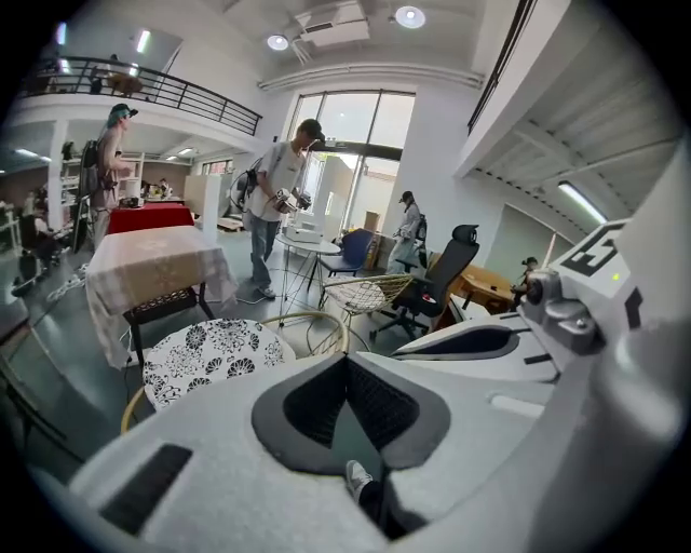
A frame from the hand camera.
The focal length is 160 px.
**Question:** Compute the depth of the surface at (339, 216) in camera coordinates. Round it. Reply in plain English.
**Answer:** 3.6 metres from the camera.

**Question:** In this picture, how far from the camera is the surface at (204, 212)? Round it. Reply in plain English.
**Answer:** It's about 2.0 metres away.

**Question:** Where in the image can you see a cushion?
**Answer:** (211, 355)

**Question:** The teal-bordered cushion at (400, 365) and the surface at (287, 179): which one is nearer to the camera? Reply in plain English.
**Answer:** I don't see a teal-bordered cushion.

